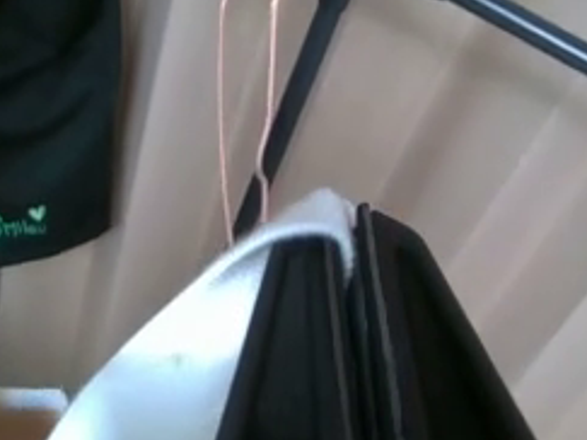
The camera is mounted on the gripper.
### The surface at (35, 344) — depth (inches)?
55.7

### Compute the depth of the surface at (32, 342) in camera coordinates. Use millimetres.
1409

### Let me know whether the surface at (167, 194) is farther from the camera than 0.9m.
yes

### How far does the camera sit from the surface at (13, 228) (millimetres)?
1001

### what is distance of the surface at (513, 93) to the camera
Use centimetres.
87.4

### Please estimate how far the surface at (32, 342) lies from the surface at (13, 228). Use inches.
18.7

